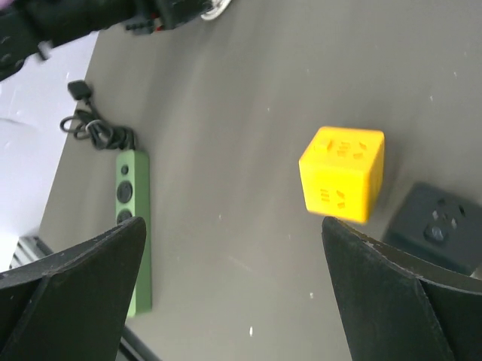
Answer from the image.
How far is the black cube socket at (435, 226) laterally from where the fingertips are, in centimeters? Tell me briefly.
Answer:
It comes to 14.2 centimetres right.
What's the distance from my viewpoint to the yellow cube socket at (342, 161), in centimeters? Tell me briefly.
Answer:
About 24.6 centimetres from the camera.
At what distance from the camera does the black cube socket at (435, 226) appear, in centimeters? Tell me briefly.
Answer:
Its depth is about 20.7 centimetres.
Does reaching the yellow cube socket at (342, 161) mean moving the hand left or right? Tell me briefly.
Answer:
From what I can see, right.
